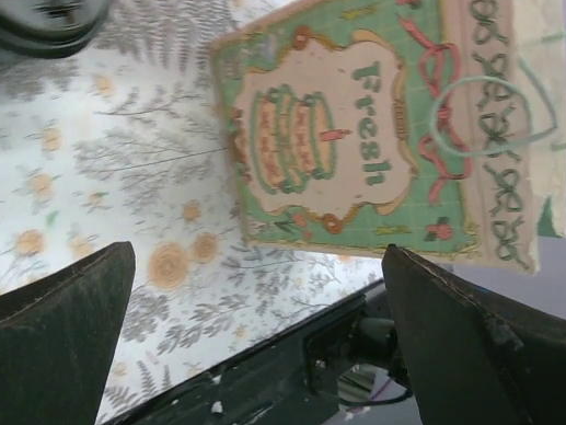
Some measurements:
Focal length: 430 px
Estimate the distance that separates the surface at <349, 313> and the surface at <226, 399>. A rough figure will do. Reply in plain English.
The Euclidean distance from the surface at <349, 313> to the surface at <226, 399> measures 8 in.

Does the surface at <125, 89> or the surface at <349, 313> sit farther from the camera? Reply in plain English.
Of the surface at <125, 89> and the surface at <349, 313>, the camera is farther from the surface at <349, 313>.

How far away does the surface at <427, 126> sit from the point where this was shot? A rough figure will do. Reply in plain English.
The camera's distance to the surface at <427, 126> comes out to 11 in.

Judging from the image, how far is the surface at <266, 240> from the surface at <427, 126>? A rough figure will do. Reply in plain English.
A straight line from the surface at <266, 240> to the surface at <427, 126> would be 8 in long.

